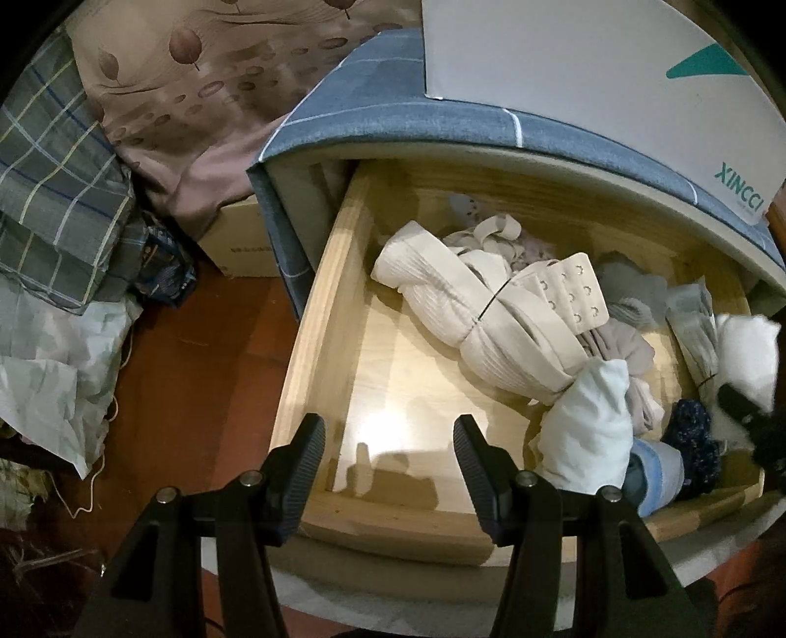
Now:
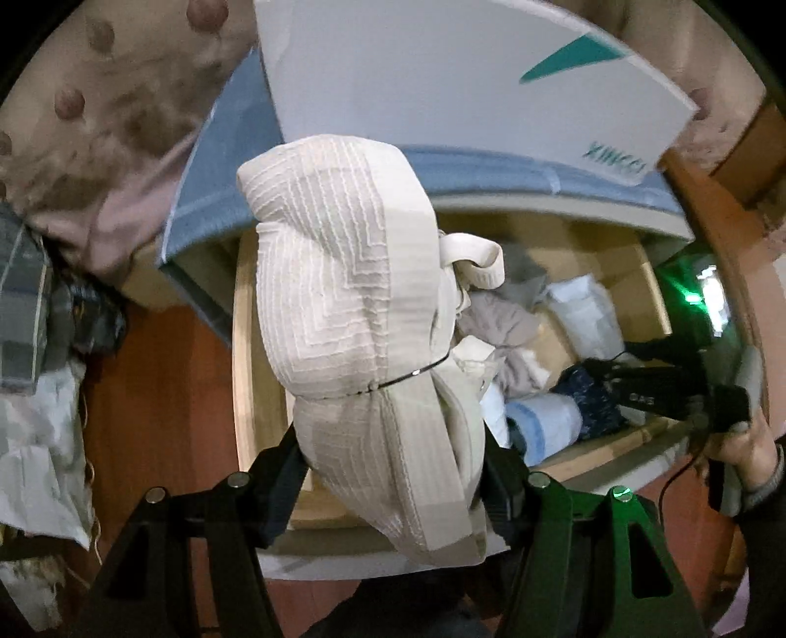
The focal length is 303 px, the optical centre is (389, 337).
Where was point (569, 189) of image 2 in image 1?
[705, 205]
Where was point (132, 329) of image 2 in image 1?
[200, 287]
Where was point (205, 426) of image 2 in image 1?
[246, 401]
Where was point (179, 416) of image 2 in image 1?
[222, 384]
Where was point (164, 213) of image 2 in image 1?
hidden
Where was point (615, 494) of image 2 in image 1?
on the gripper
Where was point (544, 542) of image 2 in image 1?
on the gripper
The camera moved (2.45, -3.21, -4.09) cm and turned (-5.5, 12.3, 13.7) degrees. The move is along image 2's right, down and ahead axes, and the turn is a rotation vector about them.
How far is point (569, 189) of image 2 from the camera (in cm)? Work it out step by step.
Same point in image 1: (705, 205)
Lens distortion: too large to triangulate
Depth ~ 15.5 cm
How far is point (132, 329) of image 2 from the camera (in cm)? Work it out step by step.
Same point in image 1: (200, 287)
Lens distortion: too large to triangulate
Depth ~ 55.9 cm
